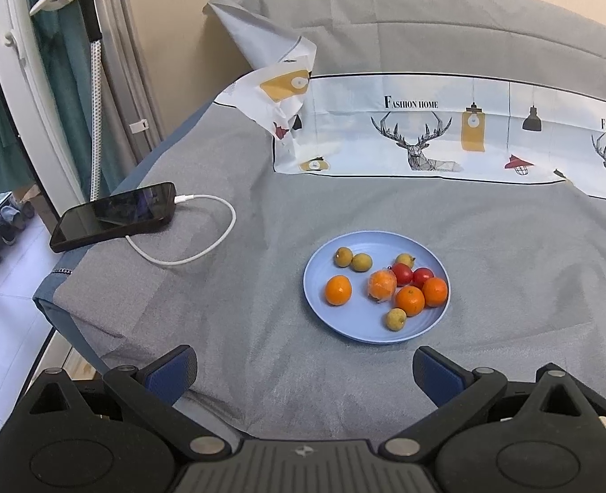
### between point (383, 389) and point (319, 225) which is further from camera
point (319, 225)

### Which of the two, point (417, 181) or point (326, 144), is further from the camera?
point (326, 144)

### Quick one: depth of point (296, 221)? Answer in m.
0.564

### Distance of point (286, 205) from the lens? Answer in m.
0.595

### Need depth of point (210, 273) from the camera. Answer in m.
0.365

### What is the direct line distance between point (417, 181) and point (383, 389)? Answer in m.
0.437

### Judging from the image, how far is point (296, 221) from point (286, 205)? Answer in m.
0.048

